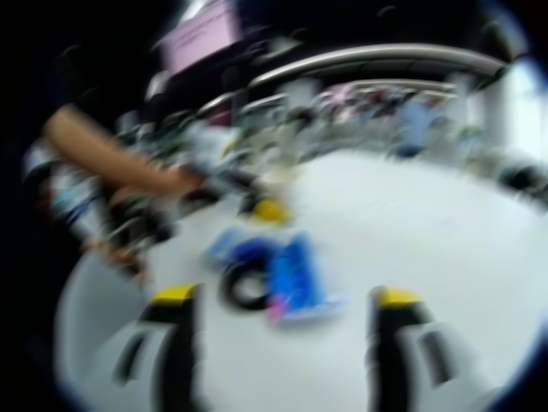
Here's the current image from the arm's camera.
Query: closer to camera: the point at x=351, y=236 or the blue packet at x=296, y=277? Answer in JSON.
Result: {"value": "blue packet at x=296, y=277"}
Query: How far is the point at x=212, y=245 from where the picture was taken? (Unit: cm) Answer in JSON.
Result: {"value_cm": 38.1}
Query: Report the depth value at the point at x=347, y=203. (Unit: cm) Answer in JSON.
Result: {"value_cm": 50.5}
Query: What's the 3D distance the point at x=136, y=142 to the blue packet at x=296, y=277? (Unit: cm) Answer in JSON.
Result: {"value_cm": 495.8}
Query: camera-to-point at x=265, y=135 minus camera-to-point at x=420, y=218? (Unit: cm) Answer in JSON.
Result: {"value_cm": 420.6}
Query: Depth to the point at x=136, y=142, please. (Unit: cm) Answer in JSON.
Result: {"value_cm": 317.5}
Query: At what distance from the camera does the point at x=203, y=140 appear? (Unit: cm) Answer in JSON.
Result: {"value_cm": 22.5}
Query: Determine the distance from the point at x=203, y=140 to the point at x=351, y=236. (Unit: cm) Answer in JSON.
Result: {"value_cm": 33.8}
